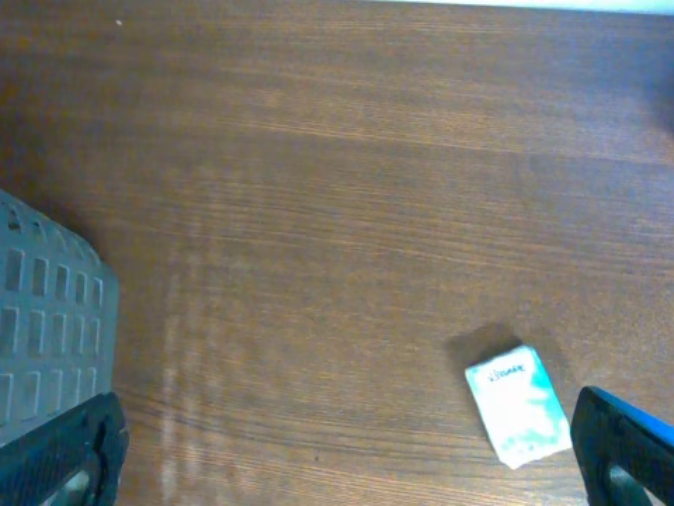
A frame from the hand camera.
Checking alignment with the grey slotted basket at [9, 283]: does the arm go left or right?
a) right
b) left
b) left
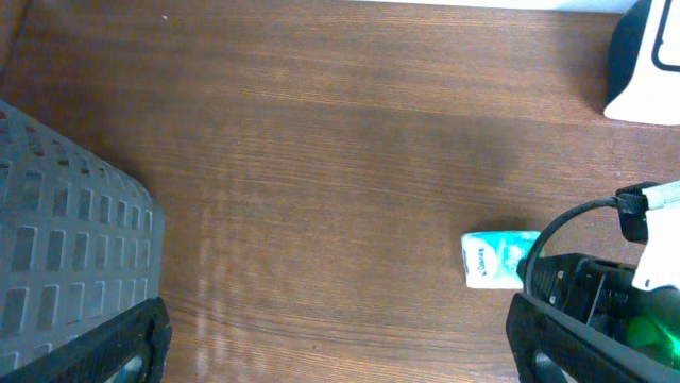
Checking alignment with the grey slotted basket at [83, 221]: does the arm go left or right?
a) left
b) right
a) left
